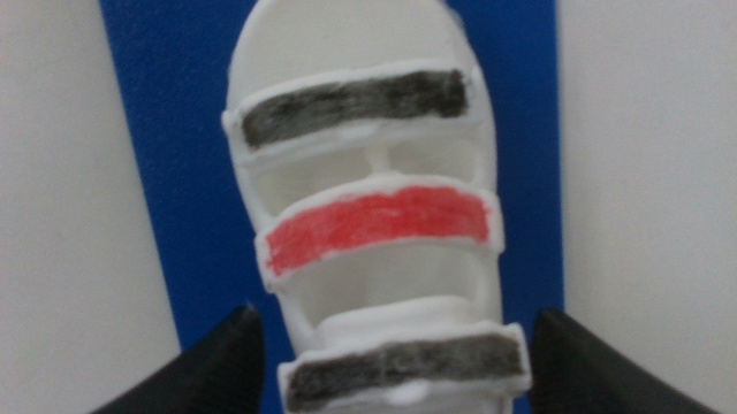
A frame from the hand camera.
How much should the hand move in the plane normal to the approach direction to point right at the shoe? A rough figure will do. Left: 0cm; up: 4cm.
